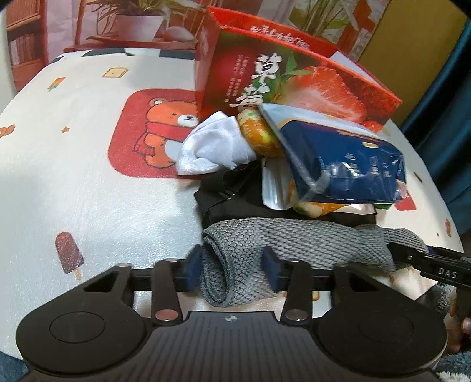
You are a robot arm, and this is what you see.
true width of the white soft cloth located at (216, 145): 0.065 meters
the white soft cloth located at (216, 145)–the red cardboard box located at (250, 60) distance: 0.099 meters
